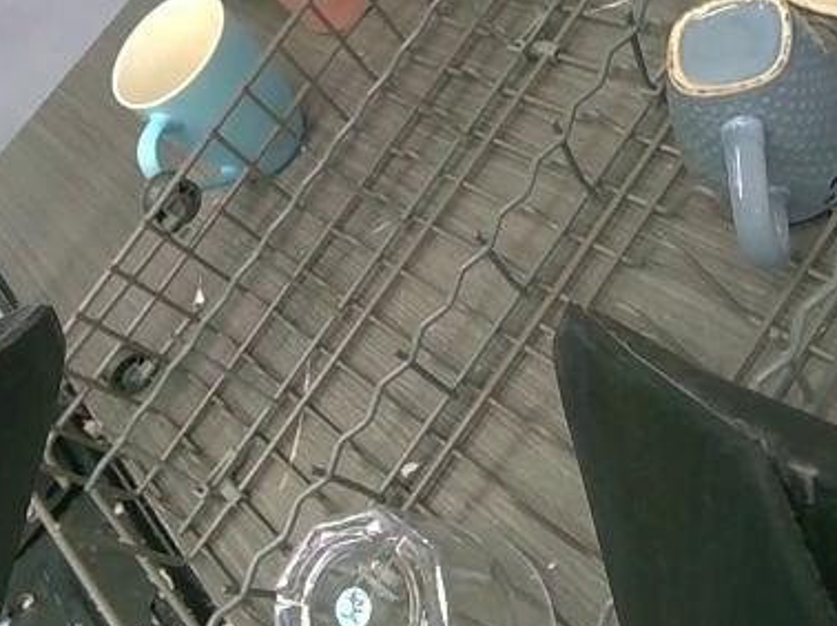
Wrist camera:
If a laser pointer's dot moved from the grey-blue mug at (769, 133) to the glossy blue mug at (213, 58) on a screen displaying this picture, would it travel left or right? left
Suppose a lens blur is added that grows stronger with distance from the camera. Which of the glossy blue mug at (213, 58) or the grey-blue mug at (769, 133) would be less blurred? the grey-blue mug
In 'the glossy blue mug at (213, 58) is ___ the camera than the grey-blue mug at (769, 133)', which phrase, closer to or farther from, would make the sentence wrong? closer to
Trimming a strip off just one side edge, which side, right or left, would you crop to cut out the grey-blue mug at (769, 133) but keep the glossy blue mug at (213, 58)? right
